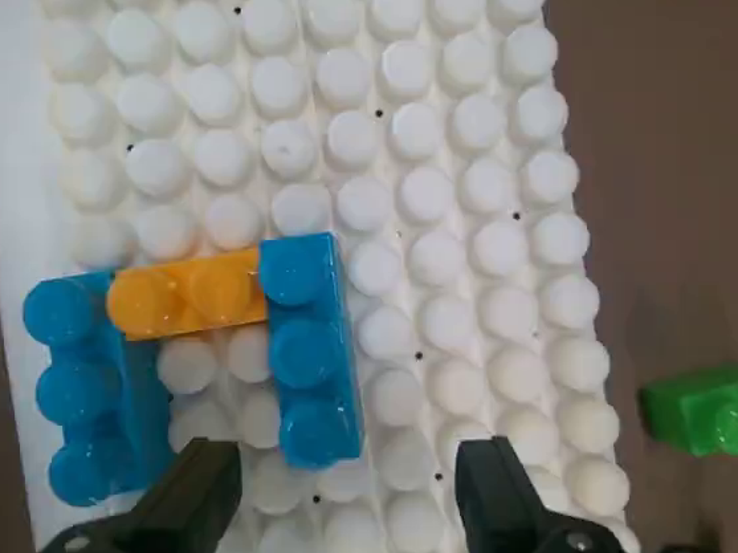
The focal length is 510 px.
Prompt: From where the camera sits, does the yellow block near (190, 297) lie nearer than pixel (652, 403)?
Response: yes

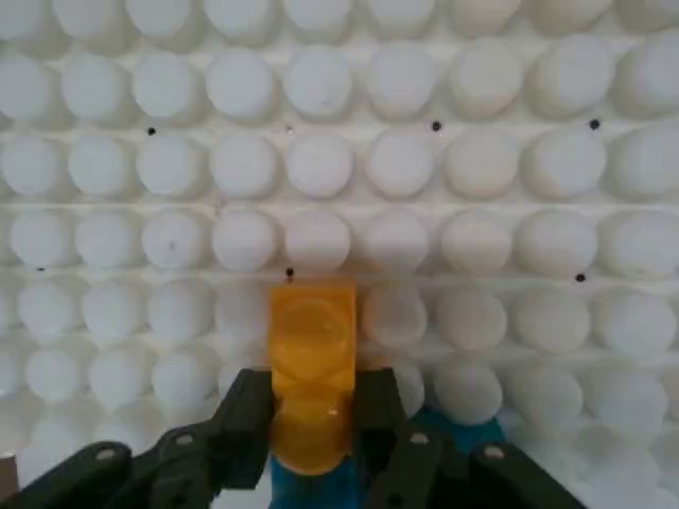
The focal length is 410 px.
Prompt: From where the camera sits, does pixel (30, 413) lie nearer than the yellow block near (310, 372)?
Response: no

